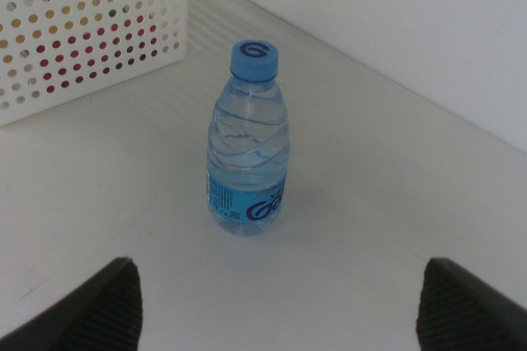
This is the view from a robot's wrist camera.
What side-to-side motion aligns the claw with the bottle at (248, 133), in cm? Left 1.4 cm.
